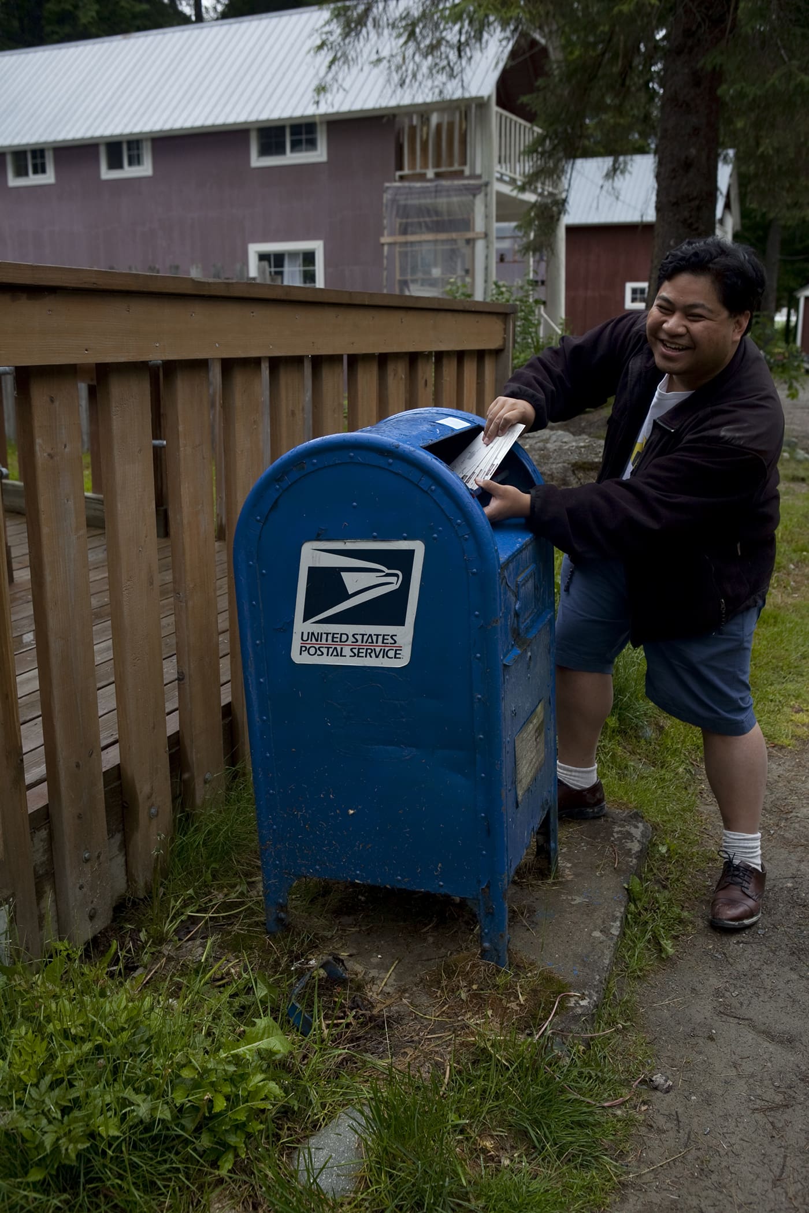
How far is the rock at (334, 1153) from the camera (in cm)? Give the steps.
Endpoints: (348, 1107), (348, 1195)
Physical span ≈ 16.0 cm
Span in pixels = 1195 - 1107 = 88 px
Focal length ≈ 1040 px
Distance = focal length · physical span / span in pixels = 1040 · 16.0 / 88 = 189.1 cm
